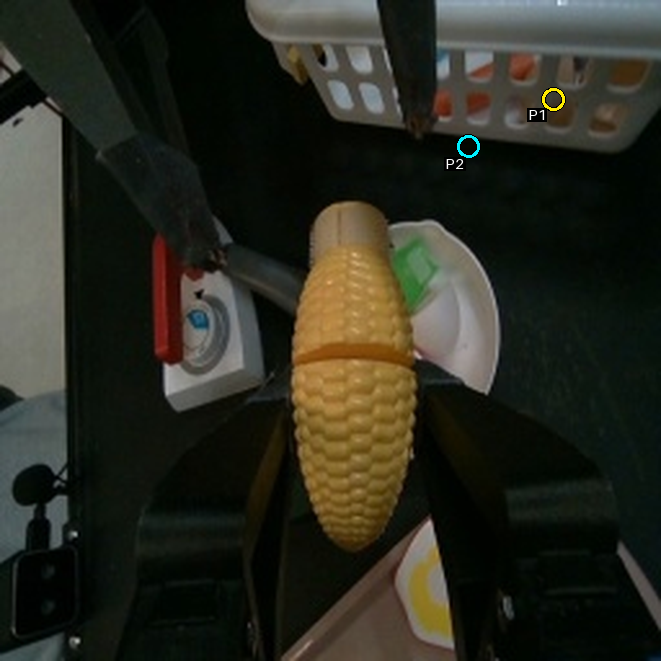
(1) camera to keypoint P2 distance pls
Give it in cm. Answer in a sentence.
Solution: The depth is 32.0 cm.
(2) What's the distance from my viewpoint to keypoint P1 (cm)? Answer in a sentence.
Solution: Its depth is about 25.1 cm.
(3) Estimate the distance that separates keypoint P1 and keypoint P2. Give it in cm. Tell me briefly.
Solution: Close to 7.6 cm.
